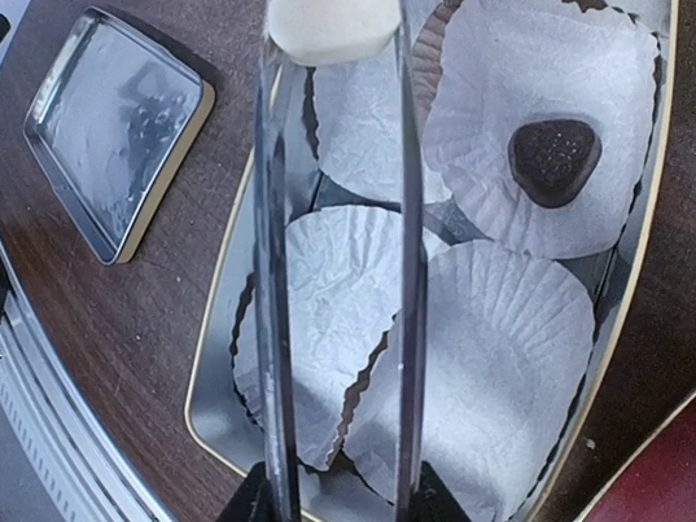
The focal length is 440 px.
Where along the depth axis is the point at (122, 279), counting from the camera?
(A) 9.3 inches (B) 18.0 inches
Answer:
A
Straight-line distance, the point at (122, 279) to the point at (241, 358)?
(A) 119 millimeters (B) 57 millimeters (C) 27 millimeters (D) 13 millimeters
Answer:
A
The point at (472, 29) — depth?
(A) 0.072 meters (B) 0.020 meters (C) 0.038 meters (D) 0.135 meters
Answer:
D
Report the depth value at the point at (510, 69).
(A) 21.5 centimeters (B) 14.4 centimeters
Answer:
B
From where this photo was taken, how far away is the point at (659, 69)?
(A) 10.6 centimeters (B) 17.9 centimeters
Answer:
A
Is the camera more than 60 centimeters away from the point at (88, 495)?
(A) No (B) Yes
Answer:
A
